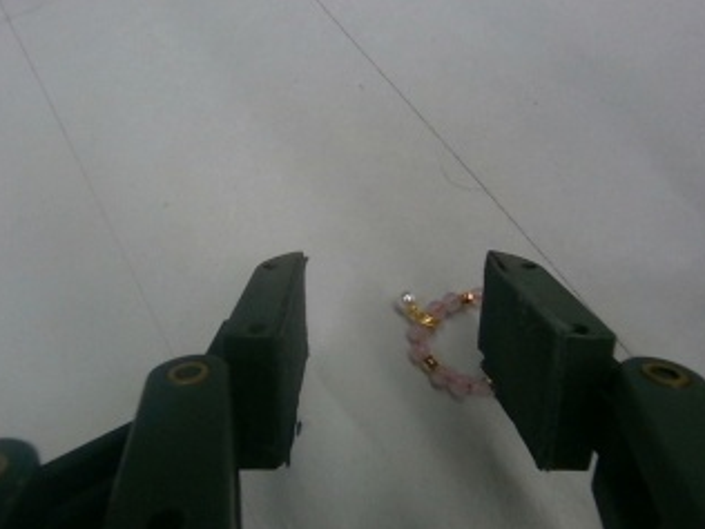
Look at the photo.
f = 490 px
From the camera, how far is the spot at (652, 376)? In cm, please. About 6.4 cm.
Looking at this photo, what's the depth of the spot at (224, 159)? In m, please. 0.139 m.
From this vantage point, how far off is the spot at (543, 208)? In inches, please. Estimated at 5.1 in.
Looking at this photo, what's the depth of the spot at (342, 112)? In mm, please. That's 144 mm.
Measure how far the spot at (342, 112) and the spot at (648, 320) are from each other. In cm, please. I'd say 9.9 cm.
